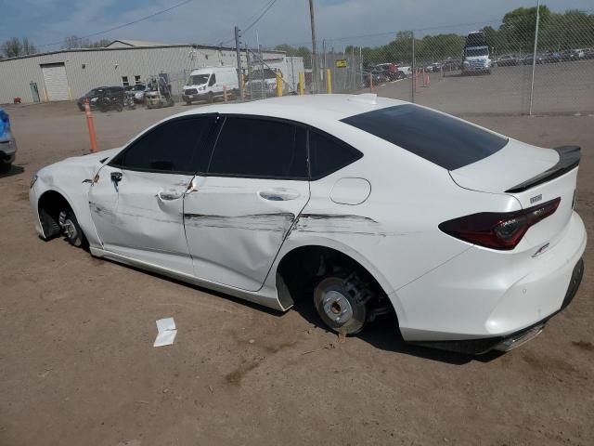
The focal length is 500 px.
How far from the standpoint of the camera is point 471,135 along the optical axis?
352 cm

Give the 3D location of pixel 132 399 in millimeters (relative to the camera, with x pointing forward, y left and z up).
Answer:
(2986, 977, -1043)

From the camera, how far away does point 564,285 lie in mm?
2844

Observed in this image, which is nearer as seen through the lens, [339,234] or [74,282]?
[339,234]

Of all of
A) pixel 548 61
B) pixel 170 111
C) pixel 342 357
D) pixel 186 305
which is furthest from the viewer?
pixel 170 111

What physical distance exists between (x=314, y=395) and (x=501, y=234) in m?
1.37

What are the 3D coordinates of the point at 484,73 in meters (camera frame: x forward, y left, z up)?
(17.61, -6.58, 5.21)

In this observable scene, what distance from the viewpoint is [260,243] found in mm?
3414

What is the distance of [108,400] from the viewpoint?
299 centimetres

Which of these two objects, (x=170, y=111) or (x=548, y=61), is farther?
(x=170, y=111)

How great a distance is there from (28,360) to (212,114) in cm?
217

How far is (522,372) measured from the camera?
9.71ft

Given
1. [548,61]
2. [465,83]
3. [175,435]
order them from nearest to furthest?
[175,435] → [548,61] → [465,83]

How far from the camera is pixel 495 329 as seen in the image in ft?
8.65

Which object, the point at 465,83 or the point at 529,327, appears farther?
the point at 465,83

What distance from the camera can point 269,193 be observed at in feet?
10.9

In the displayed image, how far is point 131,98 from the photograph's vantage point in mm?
32312

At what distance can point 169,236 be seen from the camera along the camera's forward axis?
158 inches

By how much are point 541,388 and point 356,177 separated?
1.57m

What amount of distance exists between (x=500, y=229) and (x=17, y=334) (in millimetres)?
3501

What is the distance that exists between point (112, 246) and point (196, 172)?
1402mm

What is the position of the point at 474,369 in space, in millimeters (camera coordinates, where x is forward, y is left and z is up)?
(3014, -1064, -875)

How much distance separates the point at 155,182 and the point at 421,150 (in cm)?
215
